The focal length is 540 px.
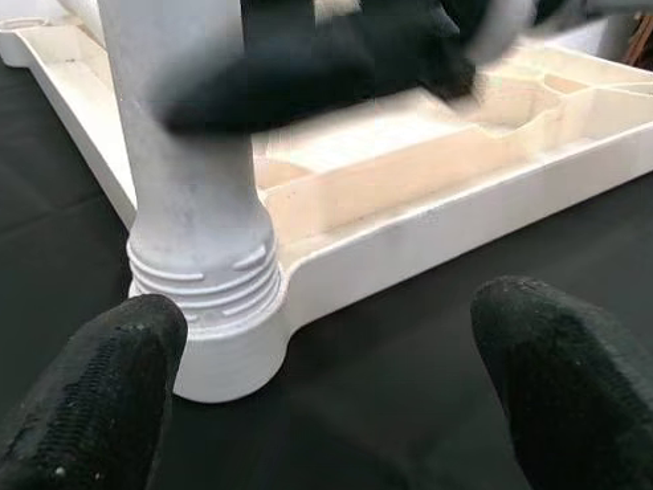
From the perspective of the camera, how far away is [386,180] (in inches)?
11.77

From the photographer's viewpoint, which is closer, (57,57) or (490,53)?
(490,53)

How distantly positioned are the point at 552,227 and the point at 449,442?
0.163 meters

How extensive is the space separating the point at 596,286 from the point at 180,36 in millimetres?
232

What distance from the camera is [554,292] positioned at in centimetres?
8.9

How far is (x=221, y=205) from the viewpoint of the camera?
16.2 cm

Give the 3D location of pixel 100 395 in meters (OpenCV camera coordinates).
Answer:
(-0.028, 0.019, 0.066)

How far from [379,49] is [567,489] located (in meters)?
0.104

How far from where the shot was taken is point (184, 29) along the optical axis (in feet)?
0.416

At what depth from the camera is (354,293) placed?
0.775 ft

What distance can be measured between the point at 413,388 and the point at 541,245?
0.415 ft

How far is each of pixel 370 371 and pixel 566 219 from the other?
17.0 cm

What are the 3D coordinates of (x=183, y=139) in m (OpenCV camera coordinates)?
(-0.038, -0.028, 0.140)

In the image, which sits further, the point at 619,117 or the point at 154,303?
the point at 619,117

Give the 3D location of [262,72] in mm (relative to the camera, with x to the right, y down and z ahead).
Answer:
(-16, -42, 131)

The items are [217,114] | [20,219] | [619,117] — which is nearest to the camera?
[217,114]

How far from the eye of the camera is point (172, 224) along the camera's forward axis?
163 millimetres

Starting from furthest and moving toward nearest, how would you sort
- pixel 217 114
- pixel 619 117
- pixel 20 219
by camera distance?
1. pixel 619 117
2. pixel 20 219
3. pixel 217 114

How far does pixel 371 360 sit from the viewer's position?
227mm

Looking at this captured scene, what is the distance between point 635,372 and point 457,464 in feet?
0.454

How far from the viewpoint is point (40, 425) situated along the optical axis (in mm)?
60

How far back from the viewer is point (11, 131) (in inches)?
15.33
